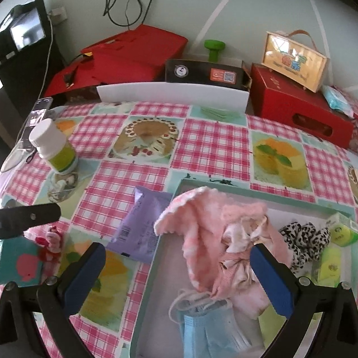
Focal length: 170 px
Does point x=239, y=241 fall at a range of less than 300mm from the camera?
yes

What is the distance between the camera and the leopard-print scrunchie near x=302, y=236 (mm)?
162mm

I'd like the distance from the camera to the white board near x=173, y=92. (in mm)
382mm

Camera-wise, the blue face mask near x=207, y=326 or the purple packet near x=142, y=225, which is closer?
the blue face mask

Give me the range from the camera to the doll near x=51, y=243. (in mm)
174mm

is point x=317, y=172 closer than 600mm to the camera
yes

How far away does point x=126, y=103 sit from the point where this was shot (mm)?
374mm

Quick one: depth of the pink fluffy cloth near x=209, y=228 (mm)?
168mm

